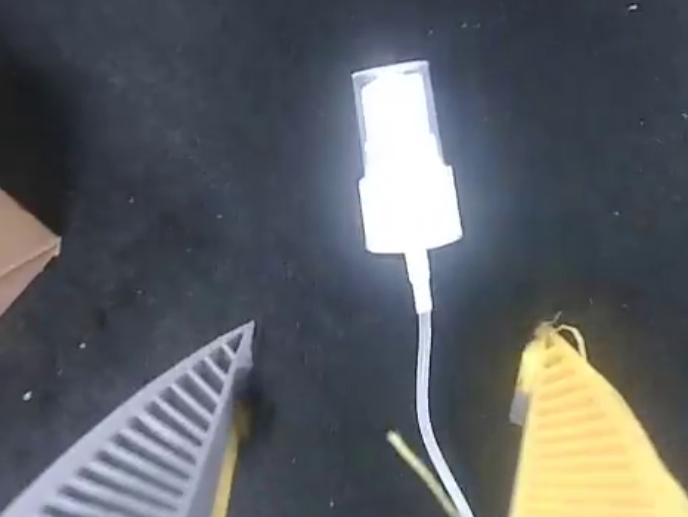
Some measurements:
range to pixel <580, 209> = 17cm.
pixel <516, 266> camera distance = 18cm.
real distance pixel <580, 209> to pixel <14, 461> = 17cm.
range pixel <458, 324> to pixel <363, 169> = 5cm.
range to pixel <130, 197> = 17cm.
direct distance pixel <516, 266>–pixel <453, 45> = 6cm.
